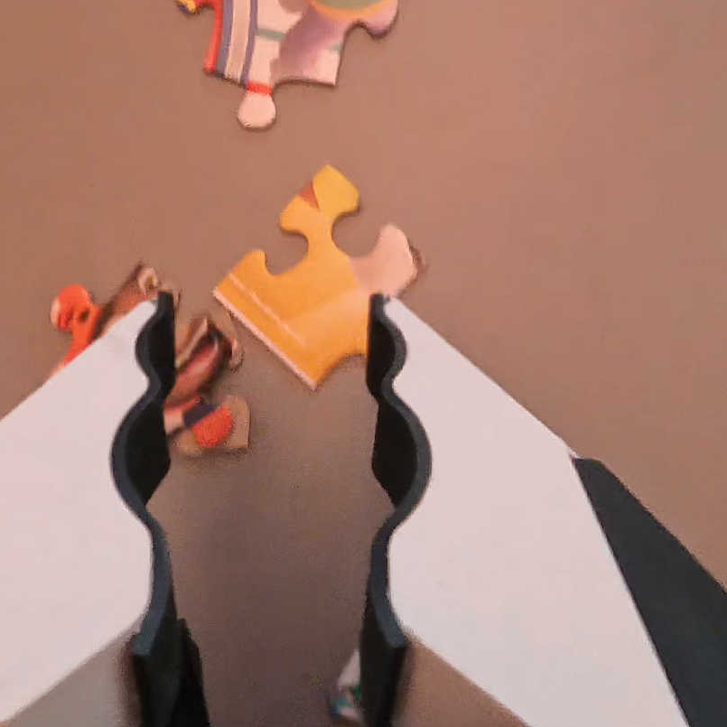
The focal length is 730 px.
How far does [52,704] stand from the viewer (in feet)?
0.20

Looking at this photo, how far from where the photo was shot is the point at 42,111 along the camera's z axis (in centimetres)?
17.5

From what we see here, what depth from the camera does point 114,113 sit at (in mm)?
175

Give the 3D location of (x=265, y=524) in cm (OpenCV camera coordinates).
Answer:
(-2.4, 3.8, 16.8)

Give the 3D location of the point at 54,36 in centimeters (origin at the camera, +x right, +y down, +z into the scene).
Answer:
(-7.9, -8.2, 17.6)

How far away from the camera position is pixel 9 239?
0.17 metres

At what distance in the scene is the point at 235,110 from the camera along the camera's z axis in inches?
6.83

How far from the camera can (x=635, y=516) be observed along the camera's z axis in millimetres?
88

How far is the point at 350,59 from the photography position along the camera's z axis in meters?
0.17

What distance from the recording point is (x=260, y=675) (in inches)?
6.57

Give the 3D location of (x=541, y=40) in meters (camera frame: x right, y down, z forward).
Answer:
(0.038, -0.072, 0.171)

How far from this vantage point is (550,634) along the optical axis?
0.07 metres
